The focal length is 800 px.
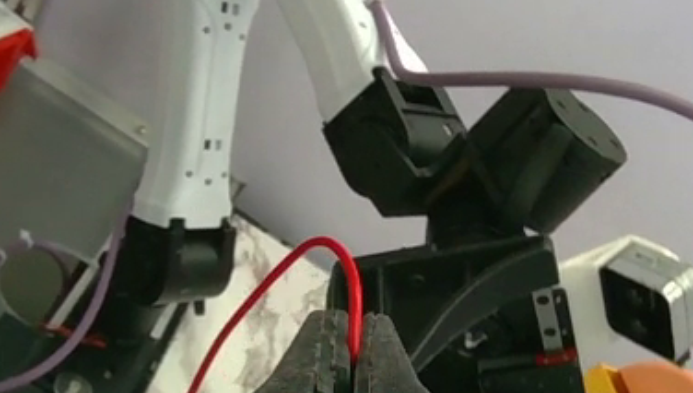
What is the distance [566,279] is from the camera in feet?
1.221

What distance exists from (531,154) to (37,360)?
446 millimetres

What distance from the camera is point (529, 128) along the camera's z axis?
41.3 cm

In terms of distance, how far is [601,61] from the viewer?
2.693ft

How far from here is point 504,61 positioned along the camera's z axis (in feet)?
2.756

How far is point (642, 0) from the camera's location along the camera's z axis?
0.784 metres

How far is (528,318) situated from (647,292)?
5.9 centimetres

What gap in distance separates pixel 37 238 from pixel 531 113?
501 millimetres

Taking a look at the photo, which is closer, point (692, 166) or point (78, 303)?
point (78, 303)

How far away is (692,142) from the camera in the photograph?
2.790ft

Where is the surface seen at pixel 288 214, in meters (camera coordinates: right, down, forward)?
(-0.070, 0.023, 0.983)

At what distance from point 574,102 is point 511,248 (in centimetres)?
13.2

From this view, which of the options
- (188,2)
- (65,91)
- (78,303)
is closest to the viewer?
(188,2)

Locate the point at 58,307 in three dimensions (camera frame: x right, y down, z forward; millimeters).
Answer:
(-247, 95, 694)

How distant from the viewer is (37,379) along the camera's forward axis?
0.626m

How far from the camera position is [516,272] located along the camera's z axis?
1.109 feet

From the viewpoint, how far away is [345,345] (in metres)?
0.125

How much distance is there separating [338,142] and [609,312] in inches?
7.92

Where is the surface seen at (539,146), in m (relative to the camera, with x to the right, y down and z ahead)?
(0.099, -0.025, 0.405)

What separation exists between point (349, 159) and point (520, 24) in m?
0.402

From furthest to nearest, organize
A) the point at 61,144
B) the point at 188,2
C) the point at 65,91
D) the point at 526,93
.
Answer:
the point at 65,91
the point at 61,144
the point at 188,2
the point at 526,93

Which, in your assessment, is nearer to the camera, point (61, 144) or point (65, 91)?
point (61, 144)

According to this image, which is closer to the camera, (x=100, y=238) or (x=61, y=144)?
(x=100, y=238)
